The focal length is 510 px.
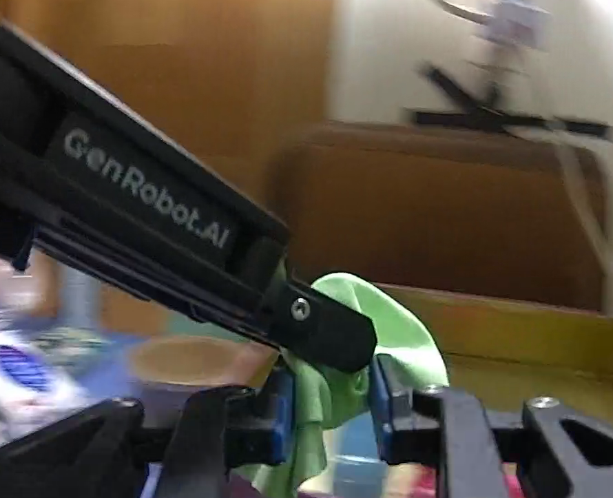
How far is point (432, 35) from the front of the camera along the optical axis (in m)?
0.47

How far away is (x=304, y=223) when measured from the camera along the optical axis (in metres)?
0.47

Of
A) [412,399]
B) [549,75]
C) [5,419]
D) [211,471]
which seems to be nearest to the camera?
[211,471]

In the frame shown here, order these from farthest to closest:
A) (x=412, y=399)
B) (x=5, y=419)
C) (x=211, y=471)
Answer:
(x=5, y=419) > (x=412, y=399) > (x=211, y=471)

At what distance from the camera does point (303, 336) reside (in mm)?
129

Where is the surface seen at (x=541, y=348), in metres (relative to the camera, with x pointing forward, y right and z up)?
(0.387, 0.194, -0.083)

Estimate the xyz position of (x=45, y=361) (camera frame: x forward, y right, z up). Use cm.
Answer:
(33.1, -19.1, -8.1)

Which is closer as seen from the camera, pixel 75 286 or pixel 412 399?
pixel 412 399

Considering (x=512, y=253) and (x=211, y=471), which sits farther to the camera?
(x=512, y=253)

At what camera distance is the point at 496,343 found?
0.40 meters

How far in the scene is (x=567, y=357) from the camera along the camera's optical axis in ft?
1.25

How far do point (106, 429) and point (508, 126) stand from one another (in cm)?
47.1

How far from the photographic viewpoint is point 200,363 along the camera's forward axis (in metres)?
0.29

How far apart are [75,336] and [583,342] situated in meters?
0.44

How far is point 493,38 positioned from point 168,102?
1.066ft

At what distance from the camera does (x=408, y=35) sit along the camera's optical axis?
47.0cm

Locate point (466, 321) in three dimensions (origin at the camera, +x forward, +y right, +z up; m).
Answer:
(0.399, 0.130, -0.059)

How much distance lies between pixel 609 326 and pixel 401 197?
0.22 m

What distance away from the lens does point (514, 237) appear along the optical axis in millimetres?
448

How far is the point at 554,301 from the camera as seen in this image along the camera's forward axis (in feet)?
1.48

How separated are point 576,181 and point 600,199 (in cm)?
3.3

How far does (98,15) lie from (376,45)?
307 mm

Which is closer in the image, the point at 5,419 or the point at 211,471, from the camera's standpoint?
the point at 211,471
